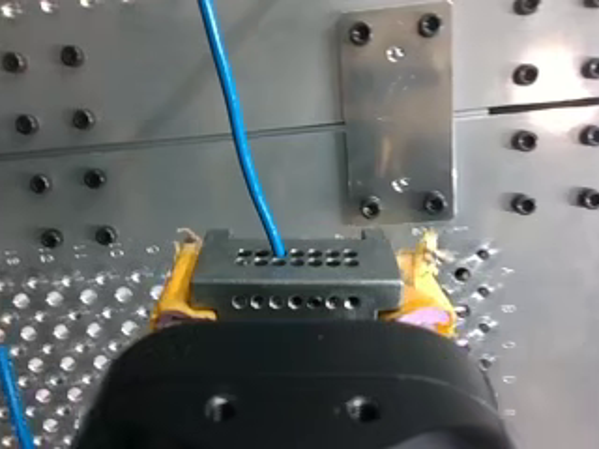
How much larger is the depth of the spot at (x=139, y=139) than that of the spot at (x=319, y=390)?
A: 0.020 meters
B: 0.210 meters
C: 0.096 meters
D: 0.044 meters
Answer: B
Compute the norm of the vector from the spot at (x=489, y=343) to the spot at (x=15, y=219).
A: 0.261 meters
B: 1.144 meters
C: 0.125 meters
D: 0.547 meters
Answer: A
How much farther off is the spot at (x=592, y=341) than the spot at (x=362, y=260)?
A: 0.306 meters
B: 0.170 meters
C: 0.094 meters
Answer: B
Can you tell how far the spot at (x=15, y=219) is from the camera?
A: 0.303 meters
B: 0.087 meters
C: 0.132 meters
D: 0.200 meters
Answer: A
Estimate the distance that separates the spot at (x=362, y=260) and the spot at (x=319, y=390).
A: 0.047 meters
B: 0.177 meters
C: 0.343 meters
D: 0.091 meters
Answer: A
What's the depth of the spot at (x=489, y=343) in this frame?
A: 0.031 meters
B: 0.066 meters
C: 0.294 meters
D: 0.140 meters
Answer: C
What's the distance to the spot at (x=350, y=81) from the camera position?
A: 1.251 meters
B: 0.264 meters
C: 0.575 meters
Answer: B
